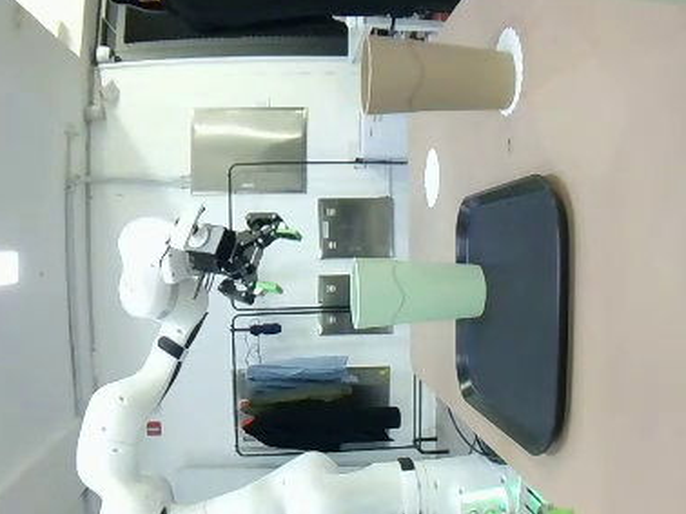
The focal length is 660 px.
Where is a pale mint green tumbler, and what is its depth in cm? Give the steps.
Position in the image: (394, 293)
Edges: (418, 262), (418, 322)
Size in pixels = 322 - 262 = 60 px
Real size ≈ 7.1 cm
Distance from the camera = focal length × real size / size in pixels = 660 × 7.1 / 60 = 78.1 cm
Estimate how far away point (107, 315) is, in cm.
432.0
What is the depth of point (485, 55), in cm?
63.6
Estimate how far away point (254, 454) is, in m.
4.46
